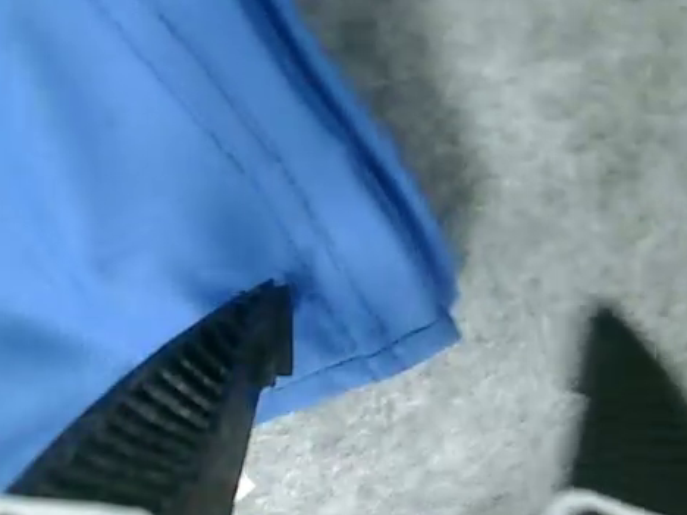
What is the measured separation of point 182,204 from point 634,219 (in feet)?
0.291

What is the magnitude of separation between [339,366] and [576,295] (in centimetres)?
5.3

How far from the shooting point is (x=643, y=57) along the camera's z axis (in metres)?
0.116

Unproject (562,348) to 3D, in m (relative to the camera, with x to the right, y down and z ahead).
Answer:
(0.050, 0.020, 0.154)

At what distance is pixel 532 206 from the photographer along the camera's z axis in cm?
13.3

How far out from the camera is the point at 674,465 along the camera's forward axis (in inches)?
3.44

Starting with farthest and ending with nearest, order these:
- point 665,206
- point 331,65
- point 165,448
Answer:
point 665,206 > point 331,65 > point 165,448

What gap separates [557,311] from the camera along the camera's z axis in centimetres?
14.8

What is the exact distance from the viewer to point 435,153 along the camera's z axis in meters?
0.127

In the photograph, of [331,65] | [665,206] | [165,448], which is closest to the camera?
[165,448]

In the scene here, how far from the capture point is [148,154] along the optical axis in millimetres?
119

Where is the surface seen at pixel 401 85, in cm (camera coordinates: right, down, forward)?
(1.1, -3.1, 11.9)

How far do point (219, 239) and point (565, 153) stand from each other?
0.068m

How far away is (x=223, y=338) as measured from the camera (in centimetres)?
11.4

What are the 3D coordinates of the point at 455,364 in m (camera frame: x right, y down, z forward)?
(0.026, 0.025, 0.158)

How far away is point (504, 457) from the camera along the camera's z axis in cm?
17.5

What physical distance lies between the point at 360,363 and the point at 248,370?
0.125ft

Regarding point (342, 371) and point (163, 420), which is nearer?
point (163, 420)

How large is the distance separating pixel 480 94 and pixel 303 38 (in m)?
0.034

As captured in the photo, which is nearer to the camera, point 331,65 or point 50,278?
point 331,65

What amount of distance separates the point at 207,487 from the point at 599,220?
9.0 cm

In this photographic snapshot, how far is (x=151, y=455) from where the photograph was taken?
0.293 feet

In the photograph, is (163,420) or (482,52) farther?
(482,52)
